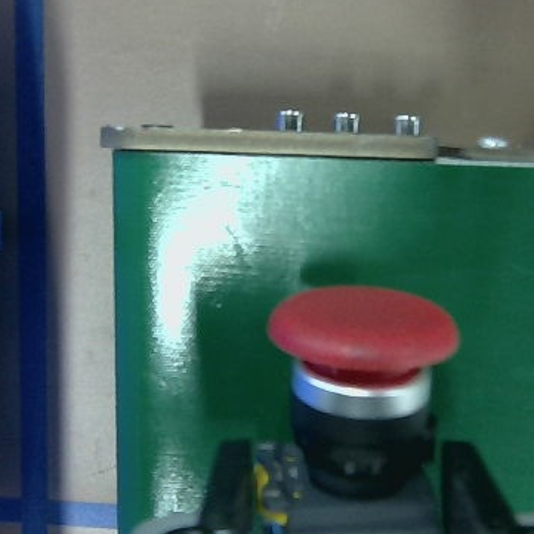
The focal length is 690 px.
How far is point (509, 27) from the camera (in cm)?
22.4
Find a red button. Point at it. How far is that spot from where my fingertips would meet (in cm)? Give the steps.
Where the fingertips would meet: at (355, 479), depth ≈ 16.0 cm
Red button: at (352, 333), depth ≈ 13.9 cm
Ahead = object depth - fingertip depth = 13.9 - 16.0 = -2.1 cm
Right of the fingertips ≈ -0.2 cm
Down from the fingertips ≈ -3.7 cm
Straight-line distance = √(ahead² + right² + down²) = √((-2.1)² + (-0.2)² + (-3.7)²) = 4.3 cm
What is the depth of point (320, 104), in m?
0.230
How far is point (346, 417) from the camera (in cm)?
13.9
